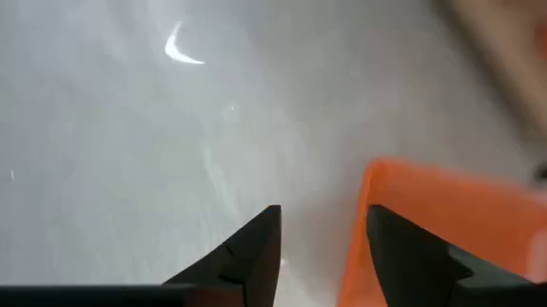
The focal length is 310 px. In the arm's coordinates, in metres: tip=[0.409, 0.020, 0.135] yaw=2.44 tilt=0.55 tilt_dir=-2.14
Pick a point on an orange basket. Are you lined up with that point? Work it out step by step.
Orange basket: pixel (517, 228)
Where the gripper would land: (332, 225)
Offset right in the picture: about 0.142 m
Offset up in the picture: about -0.003 m
Picture right, in the arm's axes = (cos(yaw), sin(yaw)) = (cos(2.44), sin(2.44)) = (-0.764, 0.645)
Picture up, in the arm's axes = (-sin(yaw), cos(yaw)) = (-0.645, -0.764)
Move = offset right * picture right + offset up * picture up = 0.142 * (-0.764, 0.645) + (-0.003) * (-0.645, -0.764) = (-0.107, 0.094) m
Goal = tip + move = (0.409, 0.020) + (-0.107, 0.094) = (0.302, 0.114) m
Distance to move = sqrt((-0.107)^2 + 0.094^2) = 0.142 m
Lined up (within 0.02 m)? 0.142 >= 0.02, so no
